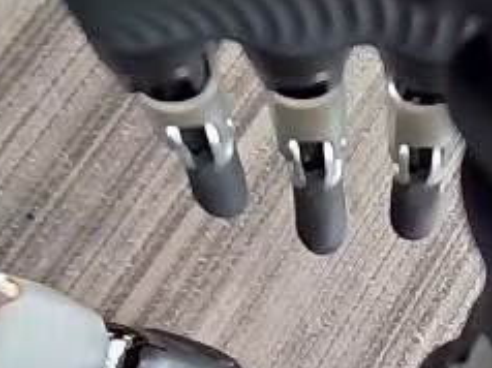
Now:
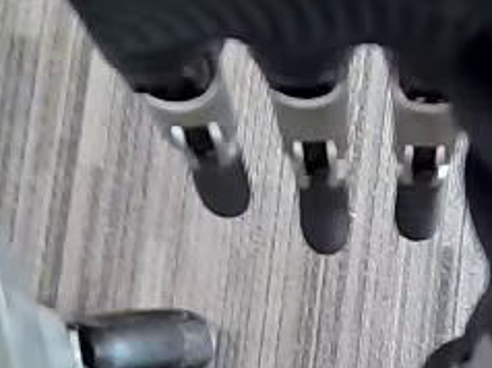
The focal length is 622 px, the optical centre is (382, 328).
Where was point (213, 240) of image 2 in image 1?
[288, 307]
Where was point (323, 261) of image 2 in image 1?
out of view
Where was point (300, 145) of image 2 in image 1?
on the gripper
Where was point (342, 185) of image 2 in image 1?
on the gripper
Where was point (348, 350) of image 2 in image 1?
out of view
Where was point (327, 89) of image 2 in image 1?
on the gripper
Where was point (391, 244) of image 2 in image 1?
out of view
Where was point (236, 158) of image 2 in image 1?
on the gripper
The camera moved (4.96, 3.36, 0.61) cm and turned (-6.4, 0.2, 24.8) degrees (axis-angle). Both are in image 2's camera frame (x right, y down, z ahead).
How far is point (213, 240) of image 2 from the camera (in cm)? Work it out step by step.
In image 1: (288, 307)
Lens distortion: small
With the camera's turn undone = (288, 307) rotated by (6.4, -0.2, -24.8) degrees = (270, 281)
Shift in x = 270 - 213 = 57 px
Pixels from centre = 270 - 382 = -112 px
Depth = (focal length * move right - pixels from centre * move ahead) / shift = (622 * 4.96 - (-112) * 0.61) / 57 = (3085.12 - (-68.32)) / 57 = 3153.44 / 57 = 55.3 cm
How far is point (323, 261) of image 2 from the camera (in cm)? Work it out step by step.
In image 1: out of view, so can't triangulate
Depth by eye ~ 60.2 cm
